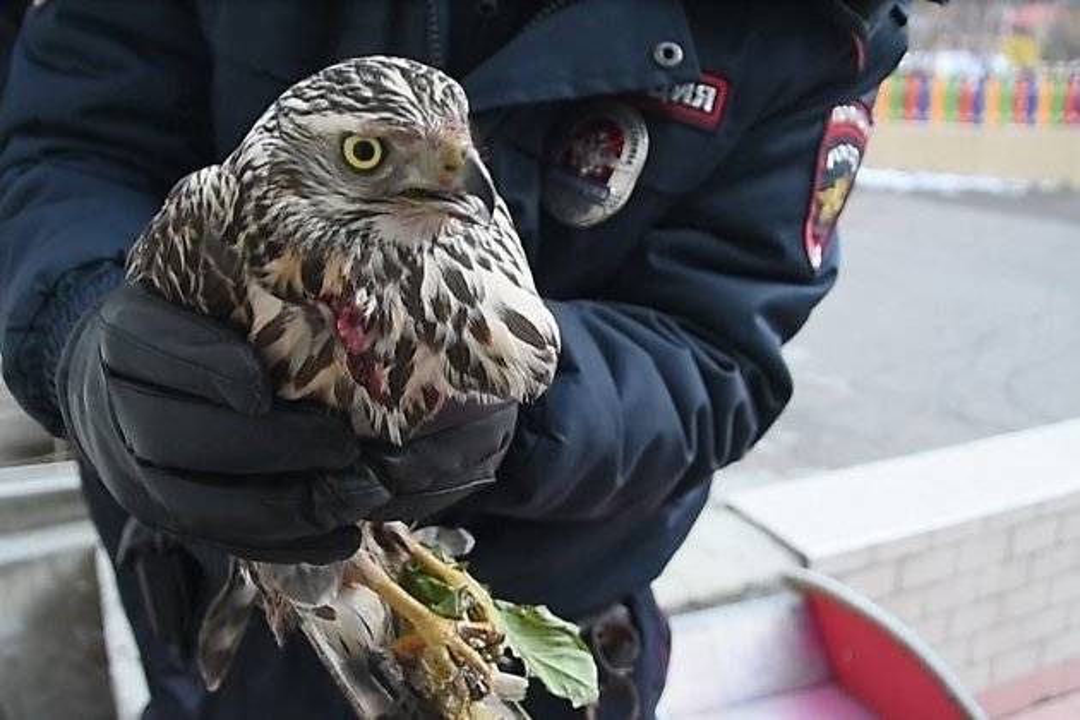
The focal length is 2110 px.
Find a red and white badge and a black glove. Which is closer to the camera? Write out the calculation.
Red and white badge: pixel (835, 175), depth ≈ 127.8 cm
Black glove: pixel (246, 441), depth ≈ 105.6 cm
Comparison: 105.6 < 127.8
Closer: black glove
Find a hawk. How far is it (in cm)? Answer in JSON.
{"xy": [364, 335], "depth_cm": 103.4}
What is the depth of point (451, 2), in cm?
123.3
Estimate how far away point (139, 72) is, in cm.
128.2
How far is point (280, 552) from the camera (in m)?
1.082
